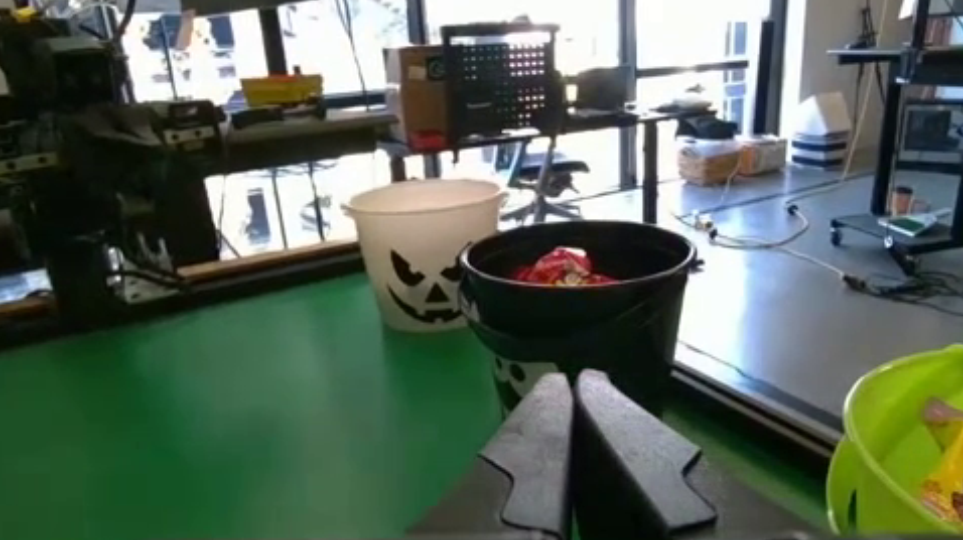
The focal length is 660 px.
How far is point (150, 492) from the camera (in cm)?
39.2
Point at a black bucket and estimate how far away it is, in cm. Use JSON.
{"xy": [567, 329], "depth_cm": 36.2}
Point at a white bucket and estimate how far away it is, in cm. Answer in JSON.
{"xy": [424, 218], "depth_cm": 55.6}
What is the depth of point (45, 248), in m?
0.611
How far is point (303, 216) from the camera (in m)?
3.433
